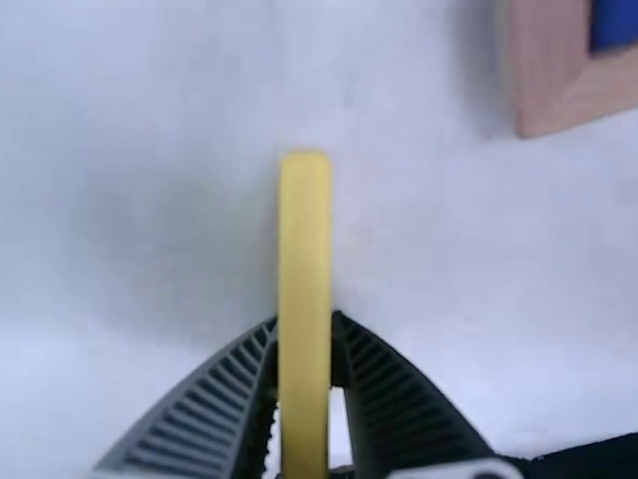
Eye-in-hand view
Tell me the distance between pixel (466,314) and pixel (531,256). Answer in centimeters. ~2.5 cm.
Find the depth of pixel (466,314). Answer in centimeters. ~12.7 cm.
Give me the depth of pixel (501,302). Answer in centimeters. ~12.4 cm.
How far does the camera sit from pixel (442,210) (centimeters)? ~9.8 cm.
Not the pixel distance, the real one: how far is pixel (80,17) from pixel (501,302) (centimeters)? ~10.9 cm.
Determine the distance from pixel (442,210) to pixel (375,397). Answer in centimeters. ~4.0 cm.
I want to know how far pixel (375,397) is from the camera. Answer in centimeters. ~9.6 cm.
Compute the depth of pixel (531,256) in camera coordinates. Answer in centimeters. ~11.0 cm.
